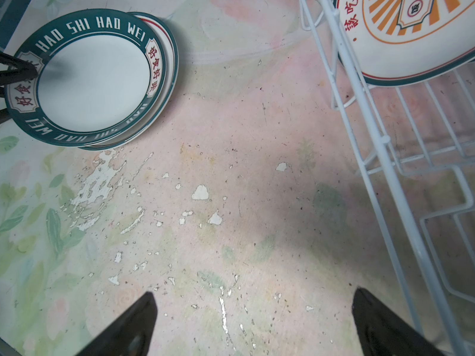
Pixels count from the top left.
pick one, left or right: which side of the dish rack located at (416,160) is the plate located at (96,53) on in the picture?
a) left b) right
a

To steer the gripper away from the plate located at (96,53), which vertical direction in the image is correct?
a) up b) down
b

Does a forward move of 7.8 cm take the gripper's fingertips past the dish rack located at (416,160)?
a) No b) Yes
a

In the picture, does the path from the plate located at (96,53) to the dish rack located at (416,160) go down or up?
a) up b) down
b

